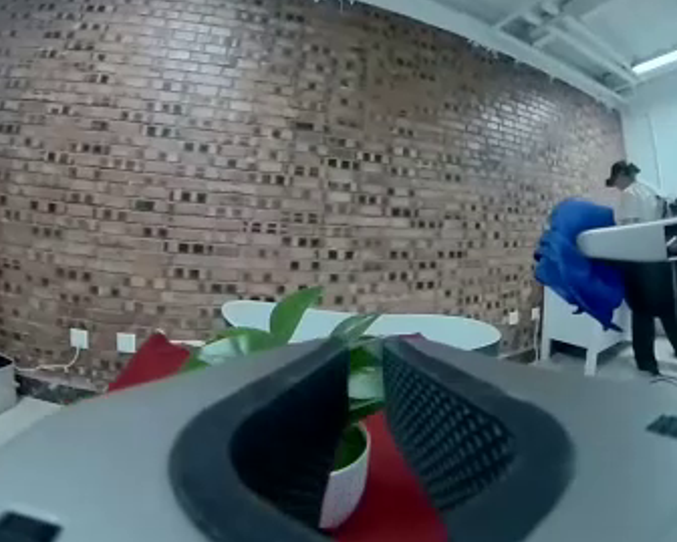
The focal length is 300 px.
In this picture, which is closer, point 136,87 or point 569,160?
point 136,87

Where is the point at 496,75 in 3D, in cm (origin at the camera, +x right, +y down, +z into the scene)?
(133.9, -158.3, 200.4)

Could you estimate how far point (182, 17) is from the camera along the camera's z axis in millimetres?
1305

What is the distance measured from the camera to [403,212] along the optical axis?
185.3 cm

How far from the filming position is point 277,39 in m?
1.49

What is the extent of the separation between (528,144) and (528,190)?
42.1 centimetres

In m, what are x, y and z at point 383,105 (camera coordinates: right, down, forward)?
(0.283, -1.042, 1.735)

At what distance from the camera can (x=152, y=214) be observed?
1.44 metres

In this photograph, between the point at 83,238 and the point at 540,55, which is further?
the point at 540,55

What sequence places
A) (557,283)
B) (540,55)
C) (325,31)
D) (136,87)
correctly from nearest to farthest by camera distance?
1. (557,283)
2. (136,87)
3. (325,31)
4. (540,55)

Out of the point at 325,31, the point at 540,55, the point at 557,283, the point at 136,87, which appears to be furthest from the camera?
the point at 540,55

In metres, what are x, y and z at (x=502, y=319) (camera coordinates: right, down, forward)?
(1.228, 0.417, 2.208)

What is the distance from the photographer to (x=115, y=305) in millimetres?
1450

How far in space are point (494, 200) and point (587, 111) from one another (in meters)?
2.00

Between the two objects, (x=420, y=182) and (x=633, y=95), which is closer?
(x=420, y=182)

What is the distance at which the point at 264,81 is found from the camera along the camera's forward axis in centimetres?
150.7

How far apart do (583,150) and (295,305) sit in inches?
138.75

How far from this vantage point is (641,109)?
236.7 centimetres

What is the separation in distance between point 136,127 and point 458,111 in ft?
6.89

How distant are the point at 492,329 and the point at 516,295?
2.665 ft

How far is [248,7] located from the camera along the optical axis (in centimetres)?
140.5

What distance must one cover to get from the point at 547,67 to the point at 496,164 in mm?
1442

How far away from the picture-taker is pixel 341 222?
1.73m
